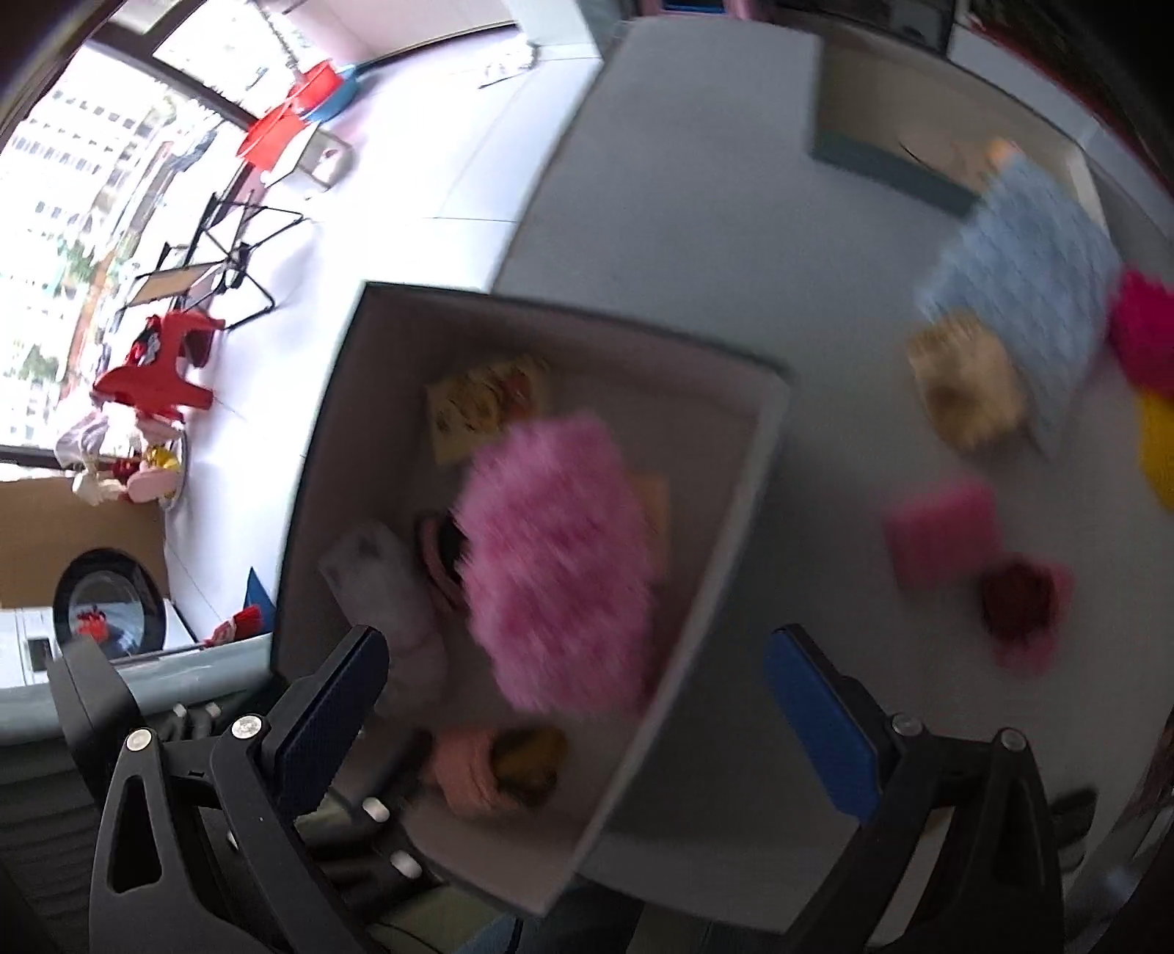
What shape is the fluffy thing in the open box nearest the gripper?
It's a rounded oblong, longer than it is wide.
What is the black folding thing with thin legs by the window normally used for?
sitting on
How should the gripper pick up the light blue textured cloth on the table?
Pinch a fold of it gently and lift slowly so it doesn't drag the items next to it.
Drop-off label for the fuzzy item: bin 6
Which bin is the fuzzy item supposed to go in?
bin 6
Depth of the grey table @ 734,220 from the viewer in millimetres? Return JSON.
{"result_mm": 233}
